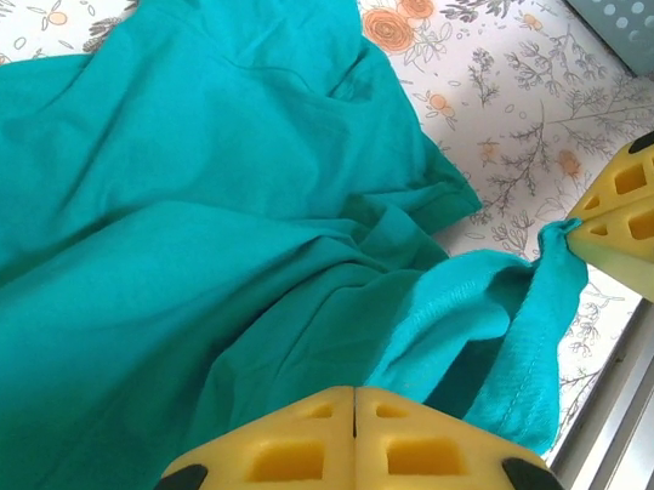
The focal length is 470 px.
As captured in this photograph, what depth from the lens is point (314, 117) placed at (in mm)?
263

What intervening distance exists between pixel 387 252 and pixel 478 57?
204 millimetres

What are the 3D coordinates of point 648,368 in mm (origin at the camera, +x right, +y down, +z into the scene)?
(203, 78, 290)

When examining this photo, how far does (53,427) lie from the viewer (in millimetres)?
149

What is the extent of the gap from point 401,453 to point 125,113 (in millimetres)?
218

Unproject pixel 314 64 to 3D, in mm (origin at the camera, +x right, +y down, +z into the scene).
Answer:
(-7, -109, 284)

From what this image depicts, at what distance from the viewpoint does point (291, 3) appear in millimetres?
303

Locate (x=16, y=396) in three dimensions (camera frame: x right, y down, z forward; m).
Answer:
(-0.090, 0.044, 0.140)

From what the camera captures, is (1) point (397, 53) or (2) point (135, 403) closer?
(2) point (135, 403)

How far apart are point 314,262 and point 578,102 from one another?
28.4 centimetres

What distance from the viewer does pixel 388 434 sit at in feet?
0.236

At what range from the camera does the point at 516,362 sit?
5.61 inches

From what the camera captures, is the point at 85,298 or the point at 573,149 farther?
the point at 573,149

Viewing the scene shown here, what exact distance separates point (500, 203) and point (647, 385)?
0.474 ft

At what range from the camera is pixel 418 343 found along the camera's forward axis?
134 mm

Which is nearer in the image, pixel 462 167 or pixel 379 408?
pixel 379 408

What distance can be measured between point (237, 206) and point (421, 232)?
0.305ft

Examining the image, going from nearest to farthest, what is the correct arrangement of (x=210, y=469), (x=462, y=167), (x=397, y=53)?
(x=210, y=469) < (x=462, y=167) < (x=397, y=53)

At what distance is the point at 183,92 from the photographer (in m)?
0.249

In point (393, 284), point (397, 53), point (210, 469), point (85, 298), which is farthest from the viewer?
point (397, 53)

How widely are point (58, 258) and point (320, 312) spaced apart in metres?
0.094

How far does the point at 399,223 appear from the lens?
23.1 centimetres

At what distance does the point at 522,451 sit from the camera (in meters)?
0.066
